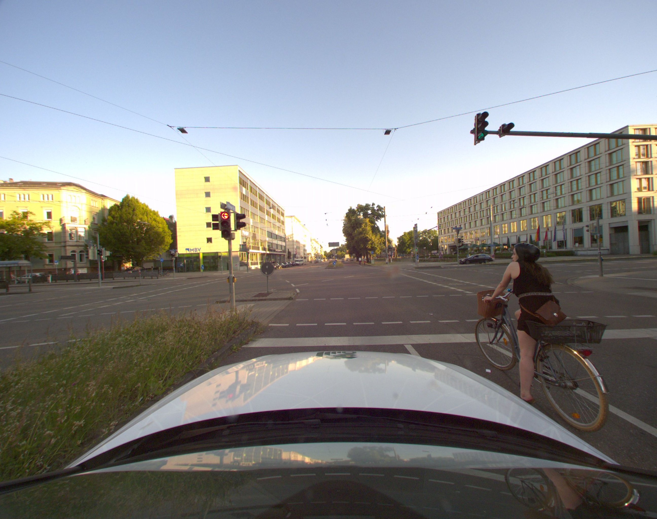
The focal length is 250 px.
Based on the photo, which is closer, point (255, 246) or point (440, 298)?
point (440, 298)

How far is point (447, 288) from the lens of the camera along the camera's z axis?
39.4 feet

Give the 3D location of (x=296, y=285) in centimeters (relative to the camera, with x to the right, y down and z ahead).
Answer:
(-229, 168, 1520)

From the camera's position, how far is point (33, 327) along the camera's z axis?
7.60m

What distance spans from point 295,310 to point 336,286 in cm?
645

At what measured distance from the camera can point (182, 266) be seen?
161 ft

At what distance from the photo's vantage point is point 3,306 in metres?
13.0

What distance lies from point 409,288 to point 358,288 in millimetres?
2550

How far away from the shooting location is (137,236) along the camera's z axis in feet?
150

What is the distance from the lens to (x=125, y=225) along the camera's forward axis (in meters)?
46.8

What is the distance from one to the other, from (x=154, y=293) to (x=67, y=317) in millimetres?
6100

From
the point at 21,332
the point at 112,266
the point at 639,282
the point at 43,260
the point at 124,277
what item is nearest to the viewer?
the point at 21,332

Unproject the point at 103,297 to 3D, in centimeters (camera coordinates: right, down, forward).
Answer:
(-1380, 234, 1480)

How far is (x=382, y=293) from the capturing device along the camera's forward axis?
11008 millimetres

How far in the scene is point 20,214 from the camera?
38.7 metres

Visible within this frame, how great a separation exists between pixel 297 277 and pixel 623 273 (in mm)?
22534

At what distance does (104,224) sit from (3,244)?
15519mm

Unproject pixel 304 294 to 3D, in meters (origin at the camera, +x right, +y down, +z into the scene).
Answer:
(-1.31, 1.65, 11.17)

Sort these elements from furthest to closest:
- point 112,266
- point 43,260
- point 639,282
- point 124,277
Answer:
point 112,266 > point 43,260 > point 124,277 > point 639,282

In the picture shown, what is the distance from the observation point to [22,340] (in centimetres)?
609

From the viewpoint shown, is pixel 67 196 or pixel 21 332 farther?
pixel 67 196

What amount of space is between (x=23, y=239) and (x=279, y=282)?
4928cm
